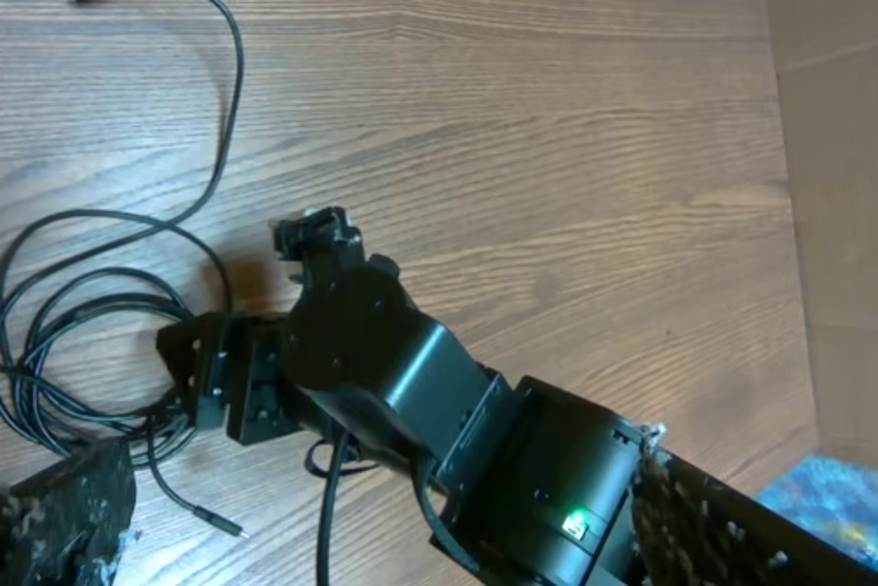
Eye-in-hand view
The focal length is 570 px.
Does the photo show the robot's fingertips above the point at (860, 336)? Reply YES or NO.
NO.
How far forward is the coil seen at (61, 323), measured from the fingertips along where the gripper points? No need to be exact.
About 0.25 m along the axis.
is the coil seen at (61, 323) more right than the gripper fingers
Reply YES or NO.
NO.
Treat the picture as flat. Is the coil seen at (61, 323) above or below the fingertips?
The coil seen at (61, 323) appears above the fingertips in the picture.
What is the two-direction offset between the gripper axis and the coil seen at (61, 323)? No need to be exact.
Go 0.22 m to the left and 0.12 m down.
